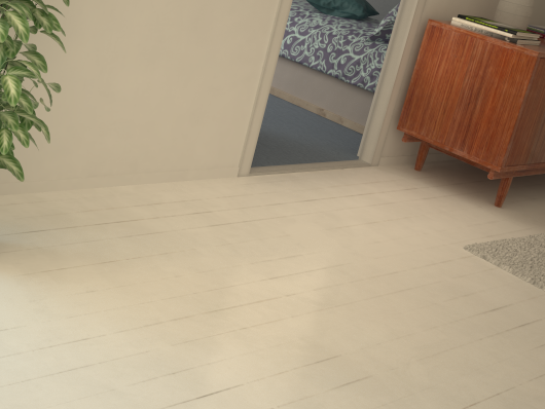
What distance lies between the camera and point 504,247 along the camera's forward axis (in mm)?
3667

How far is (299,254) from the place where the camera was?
3080mm

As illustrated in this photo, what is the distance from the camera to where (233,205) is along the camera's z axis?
337 centimetres

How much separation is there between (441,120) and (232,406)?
93.6 inches

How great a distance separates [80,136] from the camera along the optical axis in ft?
9.97

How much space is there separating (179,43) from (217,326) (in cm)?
118

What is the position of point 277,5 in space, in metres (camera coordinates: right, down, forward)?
(0.02, -0.76, 3.48)

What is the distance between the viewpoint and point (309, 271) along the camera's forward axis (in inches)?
117

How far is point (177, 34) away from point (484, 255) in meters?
1.40

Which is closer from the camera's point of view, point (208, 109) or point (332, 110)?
point (208, 109)

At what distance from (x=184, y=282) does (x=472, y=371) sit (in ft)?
2.71

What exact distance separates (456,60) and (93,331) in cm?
242

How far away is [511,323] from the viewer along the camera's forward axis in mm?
2992

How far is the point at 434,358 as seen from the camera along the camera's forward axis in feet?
8.57

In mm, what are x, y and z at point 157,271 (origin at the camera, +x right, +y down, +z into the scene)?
(-334, 196, 2663)

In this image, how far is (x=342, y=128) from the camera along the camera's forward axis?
4.95m

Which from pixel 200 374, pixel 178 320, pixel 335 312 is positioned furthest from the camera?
pixel 335 312

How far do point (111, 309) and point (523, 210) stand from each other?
8.14 ft

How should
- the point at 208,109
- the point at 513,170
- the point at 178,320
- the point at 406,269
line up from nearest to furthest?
the point at 178,320, the point at 406,269, the point at 208,109, the point at 513,170

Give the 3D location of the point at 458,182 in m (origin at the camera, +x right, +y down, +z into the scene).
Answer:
(0.88, -0.11, 4.48)

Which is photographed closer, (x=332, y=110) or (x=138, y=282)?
(x=138, y=282)

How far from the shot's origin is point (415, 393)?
2395 mm

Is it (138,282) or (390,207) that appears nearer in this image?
(138,282)
